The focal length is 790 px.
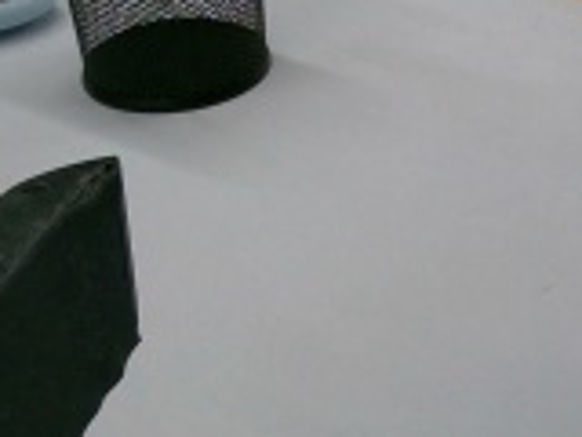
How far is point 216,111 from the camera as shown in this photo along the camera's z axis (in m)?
0.330

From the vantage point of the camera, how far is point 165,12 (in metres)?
0.308

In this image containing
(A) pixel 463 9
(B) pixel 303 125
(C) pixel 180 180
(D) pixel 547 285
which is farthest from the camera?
(A) pixel 463 9

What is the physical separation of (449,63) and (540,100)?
1.98 inches

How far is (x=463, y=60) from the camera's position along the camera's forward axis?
35.5cm

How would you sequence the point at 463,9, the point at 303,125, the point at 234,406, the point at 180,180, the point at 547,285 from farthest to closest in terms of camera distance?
1. the point at 463,9
2. the point at 303,125
3. the point at 180,180
4. the point at 547,285
5. the point at 234,406

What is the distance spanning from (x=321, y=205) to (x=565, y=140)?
10.0cm

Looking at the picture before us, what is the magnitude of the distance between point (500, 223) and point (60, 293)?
0.197 m

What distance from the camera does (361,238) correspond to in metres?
0.256

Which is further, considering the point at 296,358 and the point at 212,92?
the point at 212,92

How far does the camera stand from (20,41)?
398mm

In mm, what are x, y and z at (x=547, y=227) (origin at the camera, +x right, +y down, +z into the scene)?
(84, 3, 251)

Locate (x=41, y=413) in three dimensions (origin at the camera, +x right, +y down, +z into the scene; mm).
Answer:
(-22, 18, 79)

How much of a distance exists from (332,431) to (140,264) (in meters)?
0.089

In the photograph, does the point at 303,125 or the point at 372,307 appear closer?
the point at 372,307

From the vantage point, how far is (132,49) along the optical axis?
1.039 ft

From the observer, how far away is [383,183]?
27.9cm

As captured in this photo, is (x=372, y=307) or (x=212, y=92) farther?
(x=212, y=92)

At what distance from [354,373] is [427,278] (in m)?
0.042

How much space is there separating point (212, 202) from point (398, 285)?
0.076 meters

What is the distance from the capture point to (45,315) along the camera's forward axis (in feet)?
0.258

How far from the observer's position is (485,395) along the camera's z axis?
201mm

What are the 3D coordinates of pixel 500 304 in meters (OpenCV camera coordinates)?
(0.061, 0.025, 0.226)
